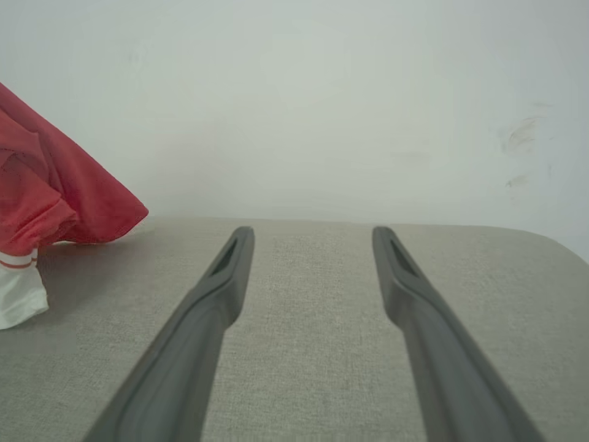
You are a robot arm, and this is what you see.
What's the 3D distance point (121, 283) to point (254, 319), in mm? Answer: ~172 millimeters
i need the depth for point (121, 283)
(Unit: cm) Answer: ~35.4 centimeters
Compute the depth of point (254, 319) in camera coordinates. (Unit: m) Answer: ~0.295 meters
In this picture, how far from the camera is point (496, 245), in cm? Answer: ~41.0 centimeters
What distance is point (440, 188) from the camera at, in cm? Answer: ~60.0 centimeters
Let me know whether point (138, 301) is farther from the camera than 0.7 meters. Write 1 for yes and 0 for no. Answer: 0
